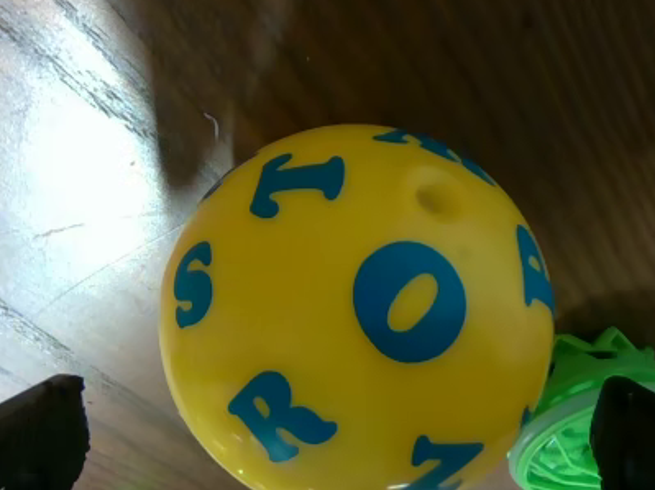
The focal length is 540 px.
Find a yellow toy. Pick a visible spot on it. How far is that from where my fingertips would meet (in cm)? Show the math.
Where the fingertips would meet: pixel (326, 407), depth ≈ 9.5 cm
Yellow toy: pixel (358, 300), depth ≈ 6.3 cm
Ahead = object depth - fingertip depth = 6.3 - 9.5 = -3.2 cm
Right of the fingertips ≈ 0.4 cm
Down from the fingertips ≈ -2.4 cm
Straight-line distance = √(ahead² + right² + down²) = √((-3.2)² + 0.4² + (-2.4)²) = 4.0 cm
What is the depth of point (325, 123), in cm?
10.9
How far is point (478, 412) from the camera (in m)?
0.067
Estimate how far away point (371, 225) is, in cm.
6.6
